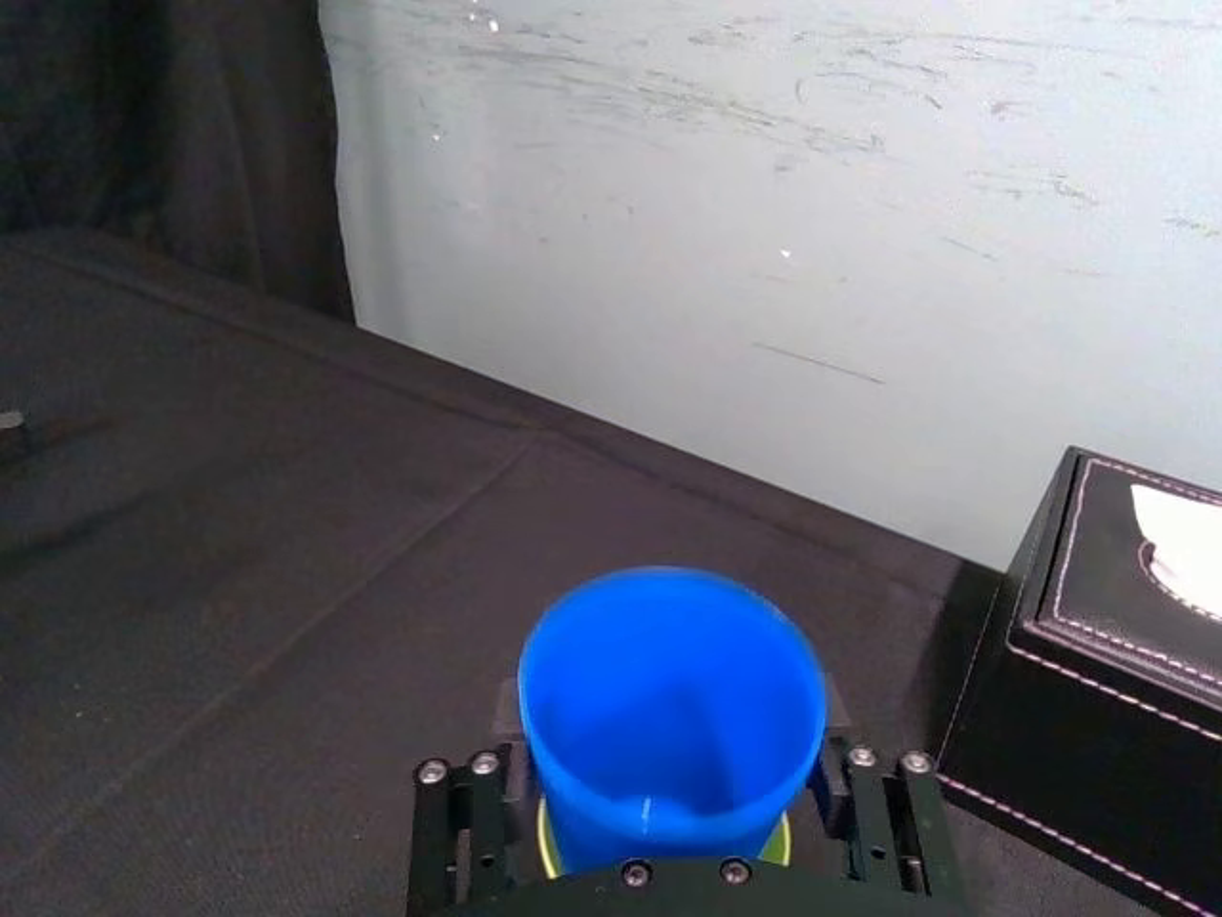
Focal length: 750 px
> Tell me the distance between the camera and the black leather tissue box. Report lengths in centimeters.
It's about 23.8 centimeters away.
